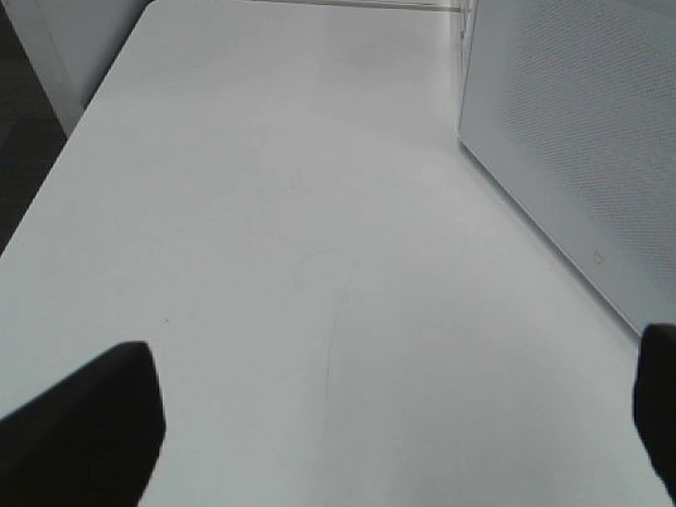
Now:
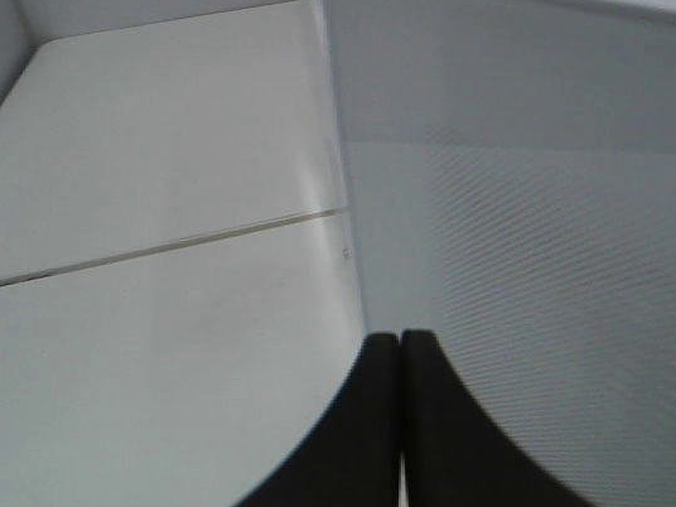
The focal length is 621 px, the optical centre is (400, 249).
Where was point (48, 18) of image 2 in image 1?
out of view
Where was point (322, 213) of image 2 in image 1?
[450, 9]
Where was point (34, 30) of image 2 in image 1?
out of view
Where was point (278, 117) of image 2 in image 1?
out of view
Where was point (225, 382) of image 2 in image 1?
[363, 96]
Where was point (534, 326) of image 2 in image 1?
[560, 56]
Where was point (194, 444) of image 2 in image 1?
[340, 123]
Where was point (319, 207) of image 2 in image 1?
[450, 3]
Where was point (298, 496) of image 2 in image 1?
on the gripper
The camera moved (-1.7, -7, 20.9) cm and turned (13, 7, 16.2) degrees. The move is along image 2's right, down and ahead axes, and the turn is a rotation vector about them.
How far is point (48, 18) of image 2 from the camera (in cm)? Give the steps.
Match in image 1: out of view, so can't triangulate
Depth by eye ~ 90.6 cm
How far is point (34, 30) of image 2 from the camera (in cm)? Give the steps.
Match in image 1: out of view, so can't triangulate
Depth by eye ~ 91.4 cm
